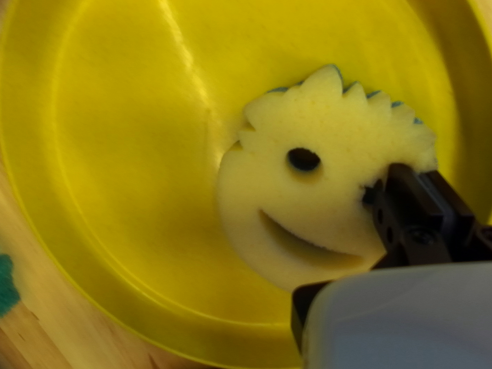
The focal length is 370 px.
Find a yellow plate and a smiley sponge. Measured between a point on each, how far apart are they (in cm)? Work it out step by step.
Yellow plate: at (131, 74), depth ≈ 19.1 cm
Smiley sponge: at (325, 136), depth ≈ 15.5 cm
Difference across the image ≈ 10.2 cm
Depth difference = 19.1 - 15.5 = 3.6 cm
Total distance = sqrt(difference across the image^2 + depth difference^2) = sqrt(10.2^2 + 3.6^2) = 10.8 cm
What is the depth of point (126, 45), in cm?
18.6
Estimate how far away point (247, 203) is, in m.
0.176
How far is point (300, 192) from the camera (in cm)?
16.7
